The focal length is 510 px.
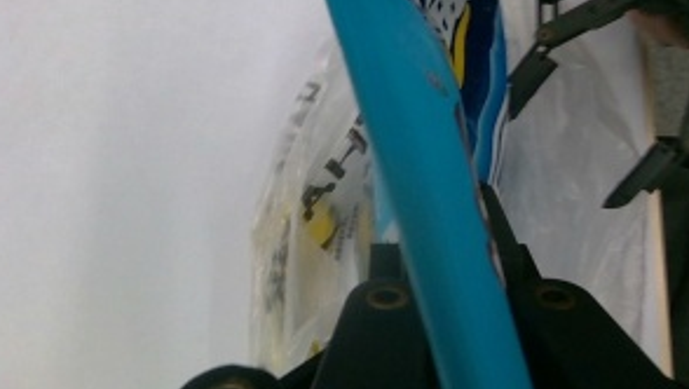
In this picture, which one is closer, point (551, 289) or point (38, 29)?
point (551, 289)

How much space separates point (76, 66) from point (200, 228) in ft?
0.456

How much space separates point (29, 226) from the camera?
1.067 feet

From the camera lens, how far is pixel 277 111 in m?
0.330

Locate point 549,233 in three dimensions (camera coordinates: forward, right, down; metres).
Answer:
(0.297, 0.124, 0.023)

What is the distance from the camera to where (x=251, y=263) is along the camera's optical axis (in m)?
0.310

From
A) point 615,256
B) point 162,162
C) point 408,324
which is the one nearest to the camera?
point 408,324

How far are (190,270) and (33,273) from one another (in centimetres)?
9.3

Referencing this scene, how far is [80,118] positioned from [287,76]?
13.3 cm

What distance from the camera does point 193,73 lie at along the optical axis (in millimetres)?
340

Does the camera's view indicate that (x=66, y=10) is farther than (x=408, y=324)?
Yes

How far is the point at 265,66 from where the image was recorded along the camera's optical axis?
1.107 feet

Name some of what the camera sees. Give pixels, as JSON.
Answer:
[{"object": "blue pouch", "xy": [413, 78]}]

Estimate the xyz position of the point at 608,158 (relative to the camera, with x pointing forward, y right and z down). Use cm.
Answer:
(30.4, 16.6, -2.3)

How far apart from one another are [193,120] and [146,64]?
5.2cm

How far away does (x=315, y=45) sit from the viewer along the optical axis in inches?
13.34

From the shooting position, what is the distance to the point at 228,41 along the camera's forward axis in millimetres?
343

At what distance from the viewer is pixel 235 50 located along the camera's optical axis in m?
0.341
